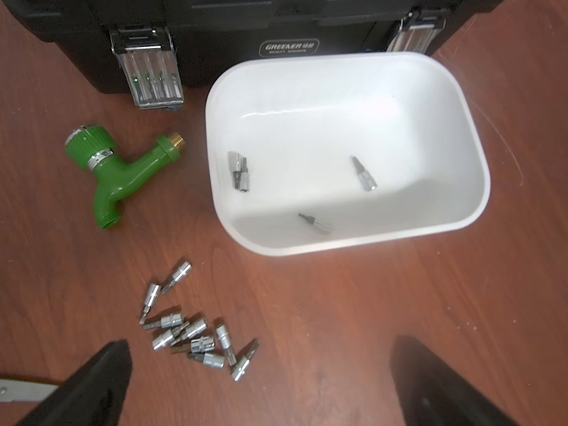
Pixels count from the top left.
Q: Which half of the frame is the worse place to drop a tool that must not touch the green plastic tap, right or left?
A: Left
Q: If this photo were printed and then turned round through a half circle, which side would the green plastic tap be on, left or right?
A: Right
